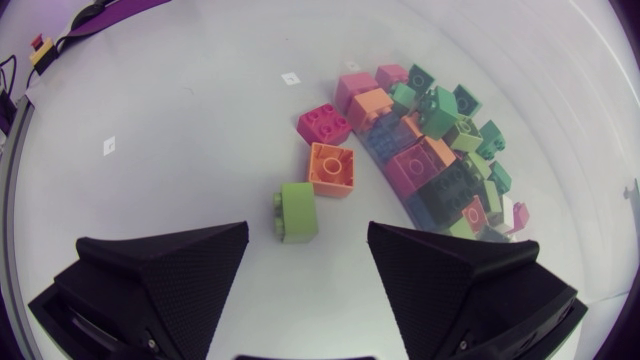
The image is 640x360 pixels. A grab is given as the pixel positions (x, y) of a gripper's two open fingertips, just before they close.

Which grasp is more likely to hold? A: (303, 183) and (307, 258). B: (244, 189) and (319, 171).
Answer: A

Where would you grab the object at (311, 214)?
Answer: [[256, 221], [325, 217]]

